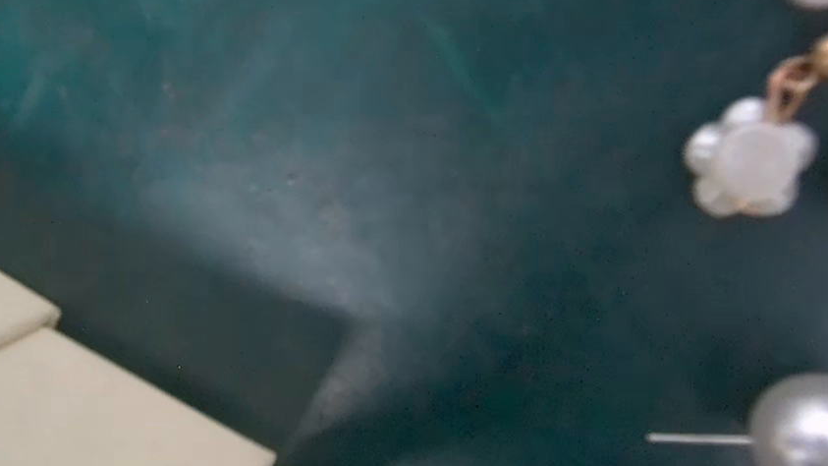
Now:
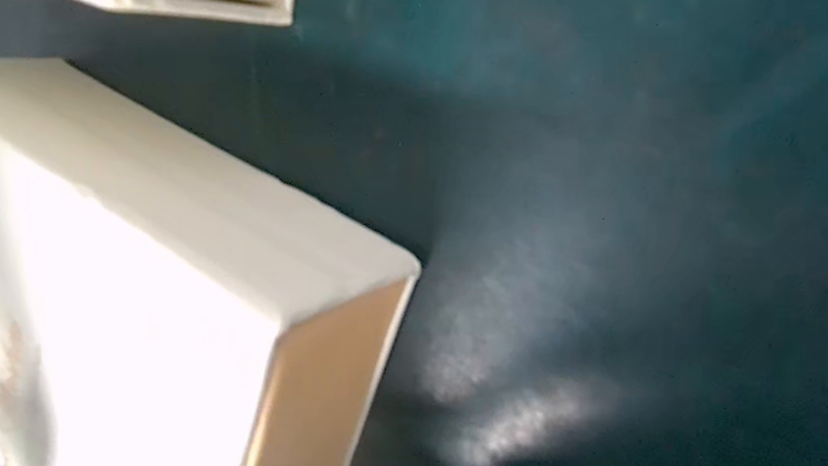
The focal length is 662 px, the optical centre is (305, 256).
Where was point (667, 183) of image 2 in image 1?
[201, 159]
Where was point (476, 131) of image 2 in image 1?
[48, 140]
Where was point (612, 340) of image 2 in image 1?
[195, 308]
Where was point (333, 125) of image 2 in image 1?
out of view
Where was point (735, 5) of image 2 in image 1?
out of view
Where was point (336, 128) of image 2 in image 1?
out of view
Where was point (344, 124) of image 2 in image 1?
out of view
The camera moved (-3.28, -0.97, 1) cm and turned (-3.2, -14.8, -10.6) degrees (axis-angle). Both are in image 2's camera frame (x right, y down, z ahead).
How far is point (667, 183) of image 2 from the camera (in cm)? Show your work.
Same point in image 1: (201, 159)
Lens distortion: small
With the camera's turn undone = (201, 159) rotated by (3.2, 14.8, 10.6) degrees = (395, 120)
Disparity in x = 395 - 667 = -272 px
Pixels from centre = 395 - 305 = 90 px
Depth = (focal length × move right - pixels from centre × move ahead) / disparity = (662 × (-3.28) - 90 × 1) / (-272) = (-2171.36 - 90) / (-272) = -2261.36 / (-272) = 8.3 cm
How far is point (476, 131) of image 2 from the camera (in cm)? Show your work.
Same point in image 1: (48, 140)
Lens distortion: small
With the camera's turn undone = (48, 140) rotated by (3.2, 14.8, 10.6) degrees = (255, 81)
Disparity in x = 255 - 476 = -221 px
Pixels from centre = 255 - 305 = -50 px
Depth = (focal length × move right - pixels from centre × move ahead) / disparity = (662 × (-3.28) - (-50) × 1) / (-221) = (-2171.36 - (-50)) / (-221) = -2121.36 / (-221) = 9.6 cm
